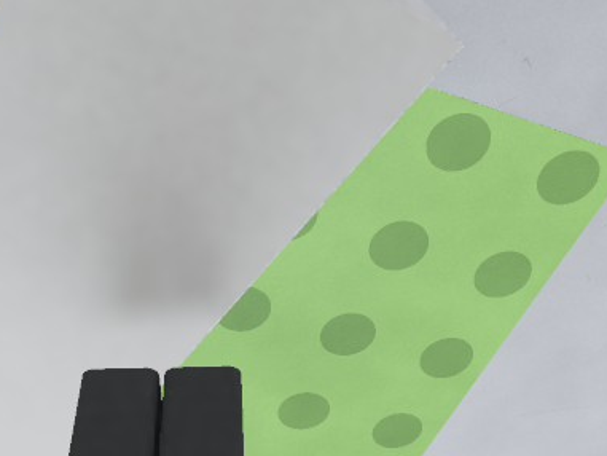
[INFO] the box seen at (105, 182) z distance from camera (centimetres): 11.2
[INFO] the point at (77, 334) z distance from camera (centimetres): 12.7
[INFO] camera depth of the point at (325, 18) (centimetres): 10.3
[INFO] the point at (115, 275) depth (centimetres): 12.1
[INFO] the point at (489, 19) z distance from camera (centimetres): 19.6
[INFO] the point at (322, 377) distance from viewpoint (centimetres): 25.8
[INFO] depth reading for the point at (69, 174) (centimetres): 11.0
